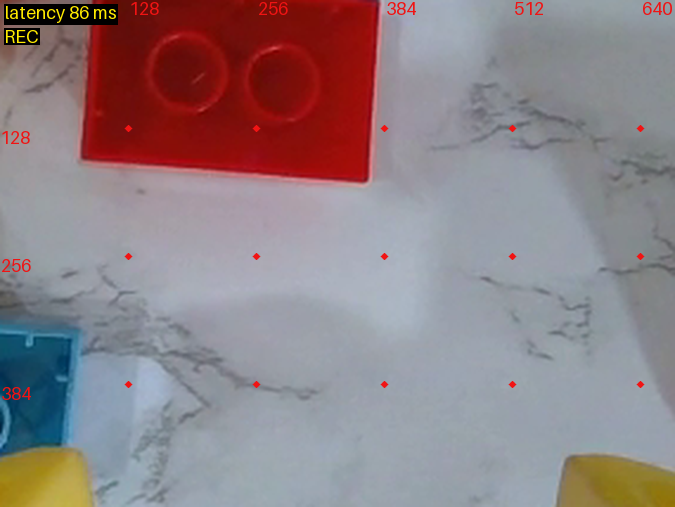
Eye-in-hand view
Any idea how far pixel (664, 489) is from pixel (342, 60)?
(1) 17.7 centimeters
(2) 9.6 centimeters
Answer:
2
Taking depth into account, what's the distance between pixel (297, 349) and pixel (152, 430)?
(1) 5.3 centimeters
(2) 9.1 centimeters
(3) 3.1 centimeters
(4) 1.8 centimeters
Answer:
3
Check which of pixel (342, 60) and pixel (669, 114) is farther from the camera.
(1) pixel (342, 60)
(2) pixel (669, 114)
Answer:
2
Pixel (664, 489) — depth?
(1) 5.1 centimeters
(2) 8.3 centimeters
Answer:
2
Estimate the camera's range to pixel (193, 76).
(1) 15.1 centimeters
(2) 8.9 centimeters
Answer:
1
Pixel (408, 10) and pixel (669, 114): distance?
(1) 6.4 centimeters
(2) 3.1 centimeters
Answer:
1
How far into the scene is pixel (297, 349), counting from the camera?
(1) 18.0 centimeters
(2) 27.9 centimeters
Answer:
1
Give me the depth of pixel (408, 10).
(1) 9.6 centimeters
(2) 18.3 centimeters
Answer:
2
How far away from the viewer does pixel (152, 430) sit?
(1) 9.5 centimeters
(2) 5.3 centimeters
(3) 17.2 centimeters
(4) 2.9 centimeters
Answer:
3
